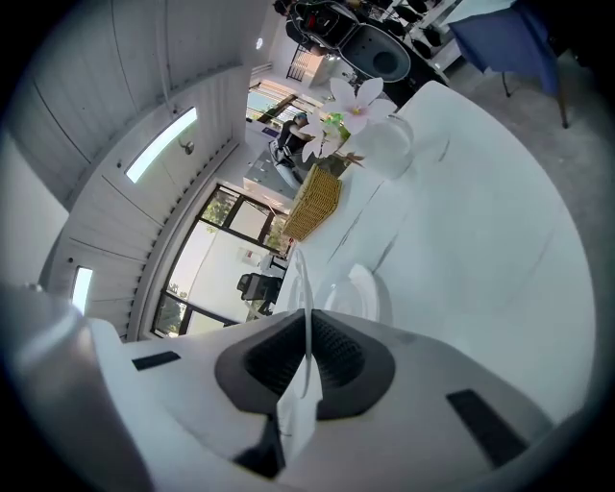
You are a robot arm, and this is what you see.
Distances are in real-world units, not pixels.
**For the log: distance between the spot at pixel (x=203, y=161) and the spot at pixel (x=258, y=199)?**
About 5.1 feet, straight-line.

**For the log: distance between the spot at pixel (x=248, y=201) and the spot at pixel (x=415, y=147)?**
About 11.8 feet, straight-line.

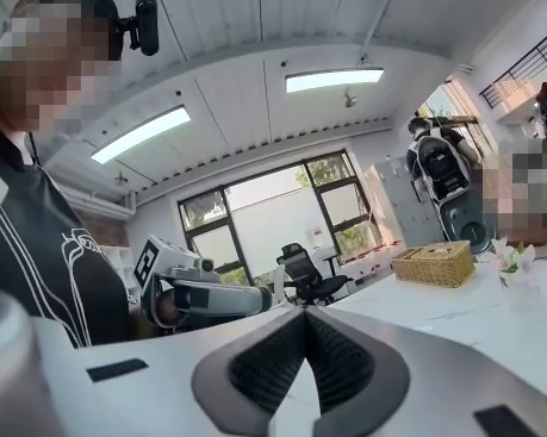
**For the log: distance between the spot at pixel (x=218, y=262) and the spot at pixel (x=190, y=203)?**
About 4.4 feet, straight-line.

**For the log: distance between the spot at pixel (x=431, y=247) and the spot at pixel (x=436, y=104)?**
About 19.7 feet, straight-line.

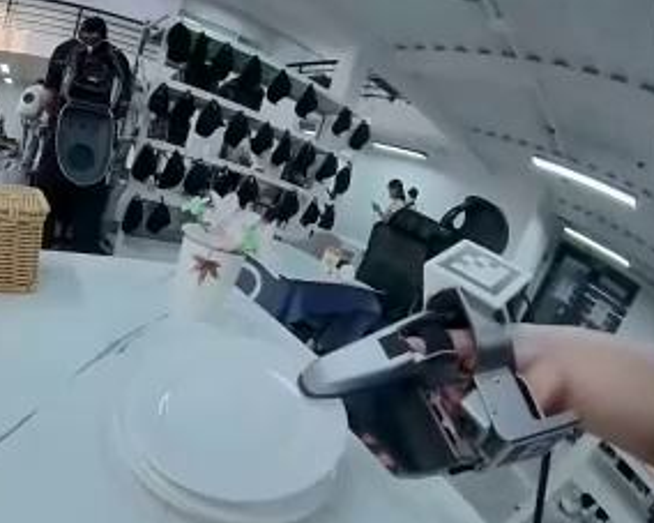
**For the log: distance between the spot at pixel (x=166, y=505) and the spot at pixel (x=443, y=402)?**
About 0.6 feet, straight-line.

**For the log: distance between the spot at pixel (x=97, y=457) and the spot at pixel (x=438, y=162)?**
About 19.3 feet, straight-line.

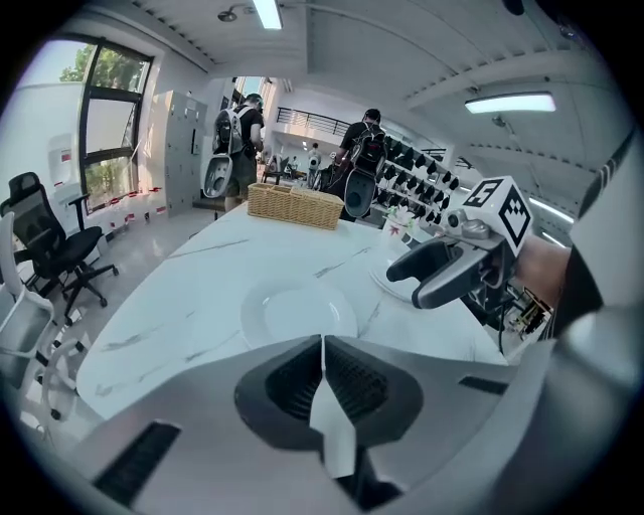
**For the log: distance between the spot at pixel (x=354, y=235) and the spot at pixel (x=288, y=246)?**
About 0.9 feet, straight-line.

**For the log: distance between the spot at pixel (x=256, y=213) and the spot at pixel (x=188, y=193)?**
About 9.4 feet, straight-line.

